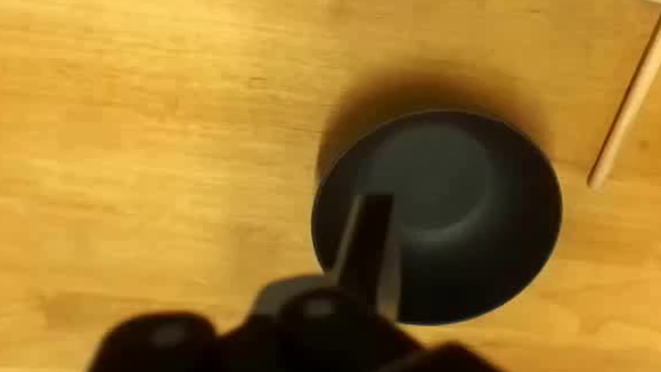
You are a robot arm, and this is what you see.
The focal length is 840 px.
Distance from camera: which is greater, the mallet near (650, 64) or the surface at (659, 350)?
the surface at (659, 350)
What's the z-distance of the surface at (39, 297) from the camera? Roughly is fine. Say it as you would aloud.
twenty-seven inches
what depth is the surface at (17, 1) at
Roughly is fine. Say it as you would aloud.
twenty-two inches
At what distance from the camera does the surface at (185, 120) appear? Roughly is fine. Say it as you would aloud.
twenty-four inches
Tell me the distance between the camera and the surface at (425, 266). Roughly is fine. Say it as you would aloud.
twenty-five inches
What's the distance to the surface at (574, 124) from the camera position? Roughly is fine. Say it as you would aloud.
twenty-three inches
